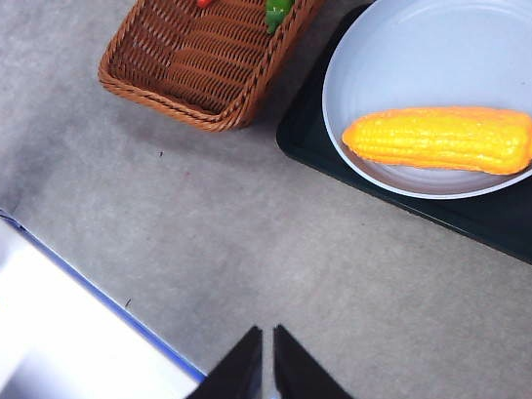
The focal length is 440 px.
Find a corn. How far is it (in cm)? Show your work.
Pixel: (470, 139)
Opposite edges: (439, 167), (445, 107)
Size in the image = √((445 - 439)² + (167 - 107)²) = 60 px
Physical size ≈ 4.2 cm
Depth = focal length · physical size / size in the image = 440 · 4.2 / 60 = 30.8 cm
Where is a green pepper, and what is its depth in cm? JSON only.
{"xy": [273, 19], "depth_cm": 40.6}
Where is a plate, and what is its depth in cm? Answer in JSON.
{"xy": [412, 53], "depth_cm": 38.0}
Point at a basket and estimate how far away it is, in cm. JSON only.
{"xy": [200, 65], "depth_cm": 47.2}
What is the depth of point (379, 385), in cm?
31.8
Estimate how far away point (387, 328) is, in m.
0.33
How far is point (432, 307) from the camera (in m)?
0.32
